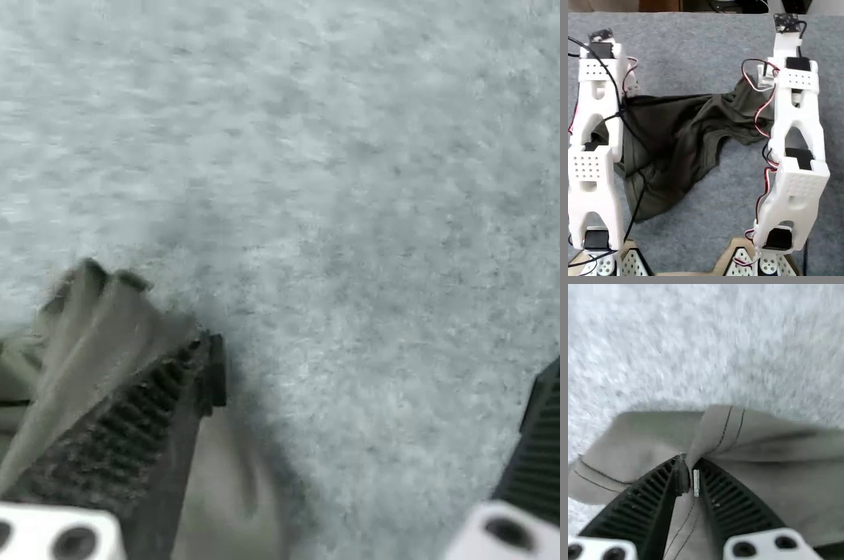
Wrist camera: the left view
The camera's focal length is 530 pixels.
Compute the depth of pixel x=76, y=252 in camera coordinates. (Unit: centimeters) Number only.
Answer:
17.3
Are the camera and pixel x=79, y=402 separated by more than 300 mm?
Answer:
no
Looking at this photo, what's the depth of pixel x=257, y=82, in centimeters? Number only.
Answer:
17.5
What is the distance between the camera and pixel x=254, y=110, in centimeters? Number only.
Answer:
17.5
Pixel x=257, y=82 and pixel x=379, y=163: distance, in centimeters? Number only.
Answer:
4.9
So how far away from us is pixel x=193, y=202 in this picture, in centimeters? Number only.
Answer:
17.4
